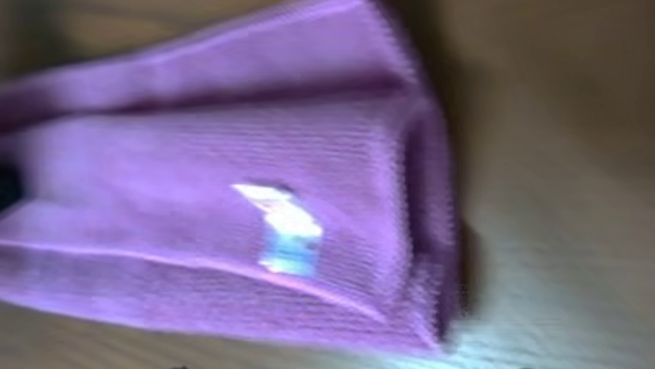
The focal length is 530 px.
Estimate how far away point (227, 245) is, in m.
0.204
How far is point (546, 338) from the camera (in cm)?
16.0
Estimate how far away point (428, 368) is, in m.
0.183
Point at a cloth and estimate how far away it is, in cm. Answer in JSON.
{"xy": [281, 103], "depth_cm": 18.6}
